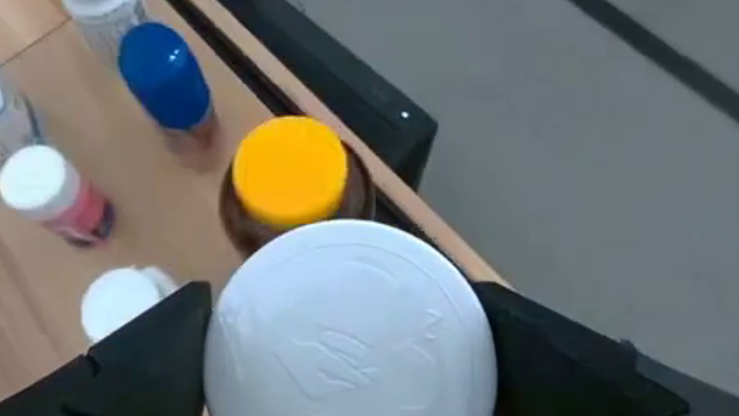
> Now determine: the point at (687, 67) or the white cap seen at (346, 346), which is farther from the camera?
The point at (687, 67).
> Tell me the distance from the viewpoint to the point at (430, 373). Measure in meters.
0.096 meters.
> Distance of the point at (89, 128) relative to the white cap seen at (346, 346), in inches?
13.9 inches.
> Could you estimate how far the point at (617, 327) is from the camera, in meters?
1.243 meters.
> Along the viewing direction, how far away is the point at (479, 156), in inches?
53.7 inches.
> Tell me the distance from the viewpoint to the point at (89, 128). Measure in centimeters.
38.0 centimeters.
